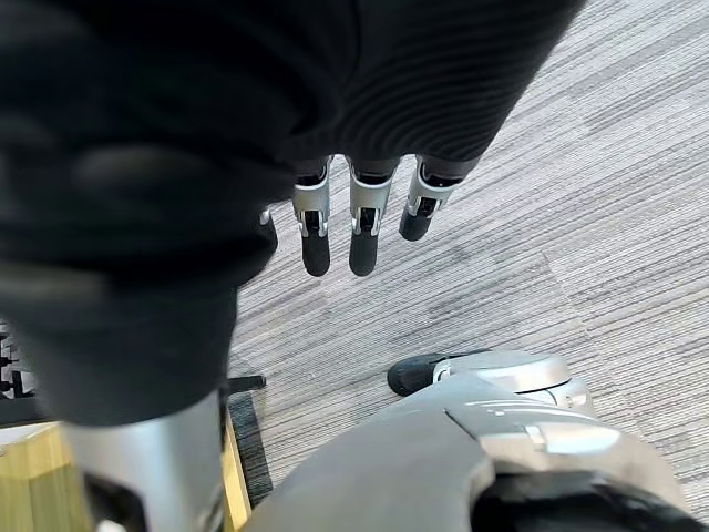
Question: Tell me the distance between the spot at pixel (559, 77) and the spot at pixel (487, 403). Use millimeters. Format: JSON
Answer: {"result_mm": 620}

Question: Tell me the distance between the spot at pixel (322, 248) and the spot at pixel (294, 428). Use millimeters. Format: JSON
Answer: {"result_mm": 556}

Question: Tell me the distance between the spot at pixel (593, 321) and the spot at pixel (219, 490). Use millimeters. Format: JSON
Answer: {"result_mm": 554}

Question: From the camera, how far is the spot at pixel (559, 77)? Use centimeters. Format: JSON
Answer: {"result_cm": 54.4}

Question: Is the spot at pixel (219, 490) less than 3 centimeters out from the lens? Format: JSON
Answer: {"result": false}

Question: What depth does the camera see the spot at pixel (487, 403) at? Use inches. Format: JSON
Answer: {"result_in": 6.1}

